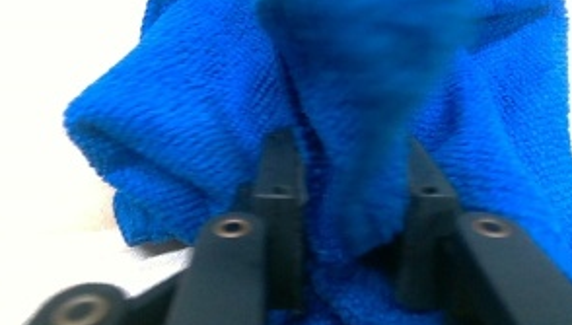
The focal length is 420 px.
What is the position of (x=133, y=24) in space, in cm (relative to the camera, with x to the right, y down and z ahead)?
(-5.6, -5.0, 15.1)

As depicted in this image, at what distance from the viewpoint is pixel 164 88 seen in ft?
0.279

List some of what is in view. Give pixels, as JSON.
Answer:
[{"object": "blue cloth", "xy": [368, 100]}]

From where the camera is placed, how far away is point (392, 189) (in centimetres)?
7.5

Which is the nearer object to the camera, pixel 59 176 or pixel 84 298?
pixel 84 298

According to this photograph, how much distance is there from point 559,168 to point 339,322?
5.9 centimetres

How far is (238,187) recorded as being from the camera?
8.3 cm

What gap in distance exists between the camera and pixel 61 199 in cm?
12.3

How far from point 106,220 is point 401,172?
0.084 metres

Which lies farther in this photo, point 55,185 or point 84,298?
point 55,185

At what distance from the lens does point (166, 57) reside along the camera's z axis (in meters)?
0.087

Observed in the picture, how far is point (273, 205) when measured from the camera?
0.071 metres

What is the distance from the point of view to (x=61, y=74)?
5.61 inches

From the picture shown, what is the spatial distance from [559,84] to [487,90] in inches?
0.77

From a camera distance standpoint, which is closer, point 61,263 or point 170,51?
point 170,51

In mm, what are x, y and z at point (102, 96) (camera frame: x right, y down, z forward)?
(-36, -13, 83)

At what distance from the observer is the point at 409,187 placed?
2.90 inches

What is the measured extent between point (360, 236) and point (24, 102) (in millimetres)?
121
